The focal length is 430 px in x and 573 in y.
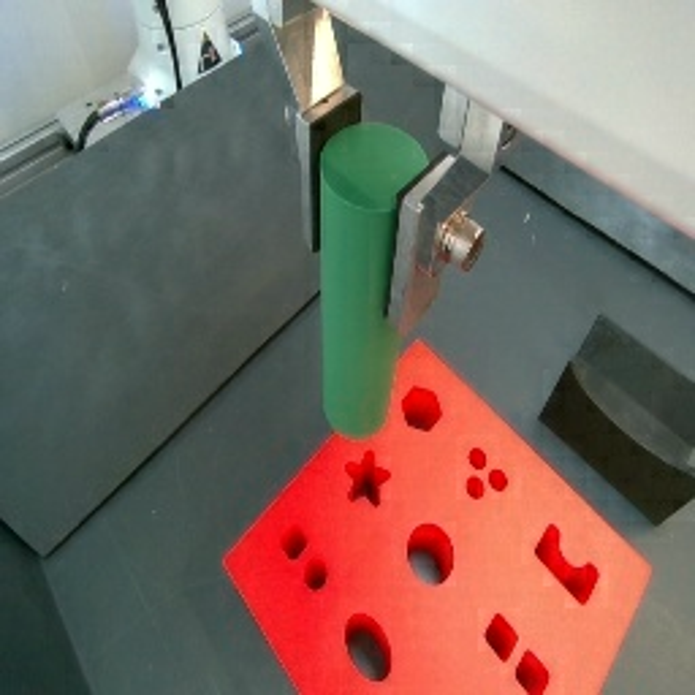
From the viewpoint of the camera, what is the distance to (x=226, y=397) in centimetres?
44.5

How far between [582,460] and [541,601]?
144 millimetres

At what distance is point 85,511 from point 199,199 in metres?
0.244

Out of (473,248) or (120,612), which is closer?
(473,248)

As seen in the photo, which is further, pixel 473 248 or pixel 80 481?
pixel 80 481

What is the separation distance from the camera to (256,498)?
0.395m

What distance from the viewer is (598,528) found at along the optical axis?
1.064 feet

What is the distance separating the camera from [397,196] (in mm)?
115

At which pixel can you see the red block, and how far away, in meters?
(490, 576), 0.311 meters

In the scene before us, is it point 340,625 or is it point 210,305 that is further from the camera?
point 210,305

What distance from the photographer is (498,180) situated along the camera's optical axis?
1.939ft

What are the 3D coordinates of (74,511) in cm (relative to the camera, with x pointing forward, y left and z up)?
(37.5, 23.6, -10.8)

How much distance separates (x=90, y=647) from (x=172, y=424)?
5.99 inches

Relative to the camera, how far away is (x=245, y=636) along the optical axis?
0.342 meters

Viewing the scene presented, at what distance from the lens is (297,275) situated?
0.484m

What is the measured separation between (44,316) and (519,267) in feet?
1.627

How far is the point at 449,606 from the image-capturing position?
0.302m

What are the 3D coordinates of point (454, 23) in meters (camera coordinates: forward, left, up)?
(0.070, -0.019, 0.041)
